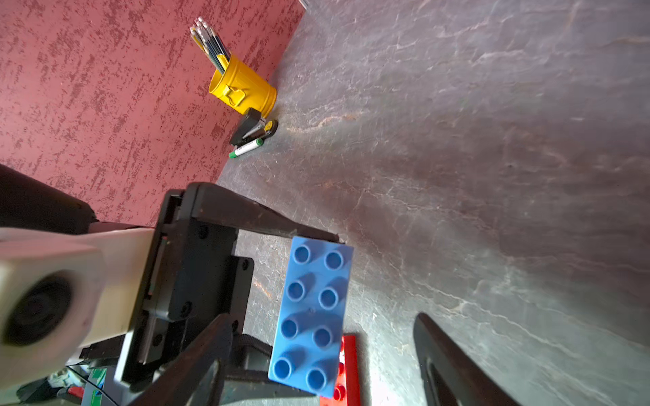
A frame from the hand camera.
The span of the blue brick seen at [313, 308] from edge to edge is 3.0 centimeters.
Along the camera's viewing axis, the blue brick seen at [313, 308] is 10.7 centimeters out.
